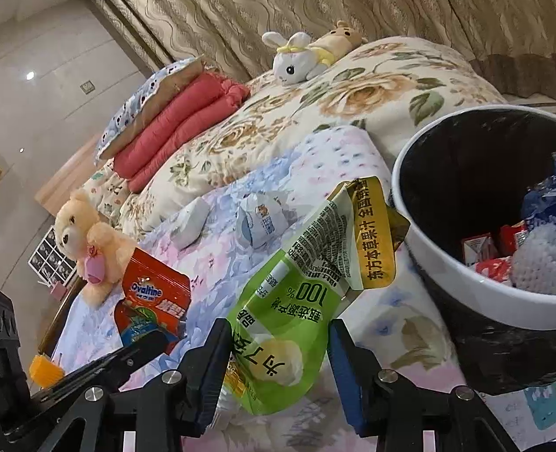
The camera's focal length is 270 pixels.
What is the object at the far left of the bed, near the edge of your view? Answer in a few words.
A tan teddy bear
What's the camera's distance to the spot at (262, 221)? I need it in centimetres.
26.5 centimeters
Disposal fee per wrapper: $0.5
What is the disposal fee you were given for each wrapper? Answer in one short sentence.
The disposal fee is $0.5 per wrapper.
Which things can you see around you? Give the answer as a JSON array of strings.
["green and brown wrapper", "red-brown wrapper", "white packets", "white bin with black lining", "teddy bear", "white bunny plush", "pillows", "patterned bedspread", "black gripper fingers"]
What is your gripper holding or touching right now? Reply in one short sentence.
My gripper is holding a crumpled green and brown wrapper.
Looking at this photo, what's the depth of the white packet at (191, 221)? I need it in centimetres.
38.7 centimeters
